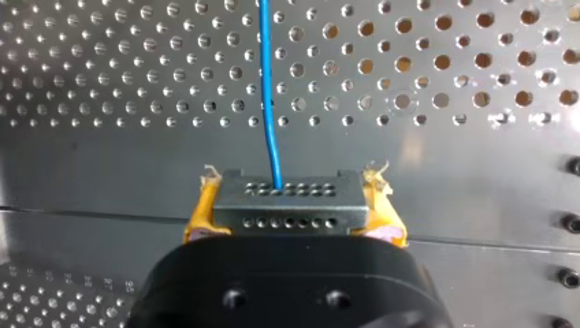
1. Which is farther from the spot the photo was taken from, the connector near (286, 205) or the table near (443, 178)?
The table is the more distant one.
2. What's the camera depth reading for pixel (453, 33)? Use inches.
9.1in, roughly.
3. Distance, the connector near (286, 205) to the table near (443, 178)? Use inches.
The distance is about 6.7in.
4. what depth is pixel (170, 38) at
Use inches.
I'd say 10.8in.
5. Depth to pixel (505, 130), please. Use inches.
Somewhere near 9.3in.
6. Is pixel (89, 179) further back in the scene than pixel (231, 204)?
Yes
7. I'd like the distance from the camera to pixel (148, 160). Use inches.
Roughly 11.5in.
